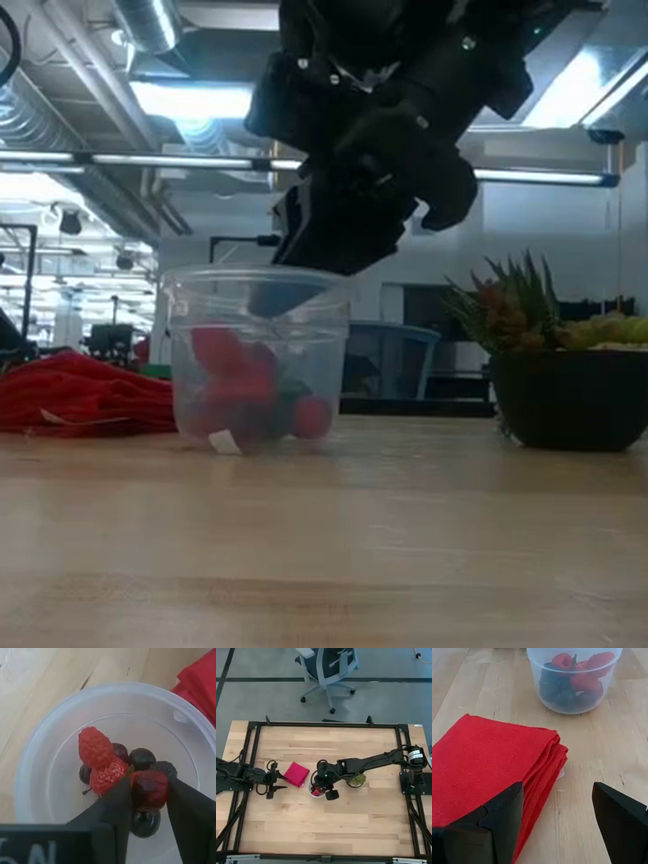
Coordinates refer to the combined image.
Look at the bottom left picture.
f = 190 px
In the tool frame, the up-or-down offset from the tool line to the single red berry seen at (149, 787) is 0.008 m up.
